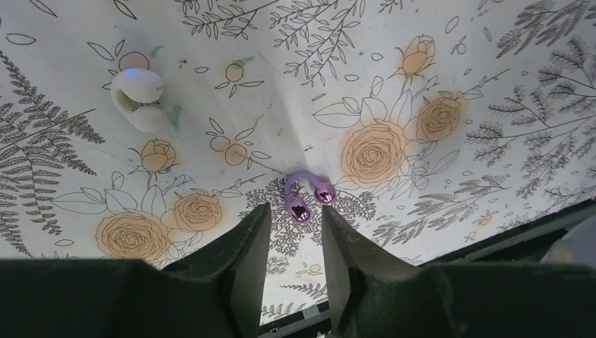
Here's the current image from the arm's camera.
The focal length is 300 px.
Is the white earbud @ (137,84) leftwards compared to the claw? Reply YES or NO.
YES.
what's the forward distance to the purple earbud @ (296,208) from the fingertips along the tool axis
Measure in m.
0.010 m.
how far is the white earbud @ (137,84) in front of gripper along the direction its pointing
Measure in m.
0.026 m.
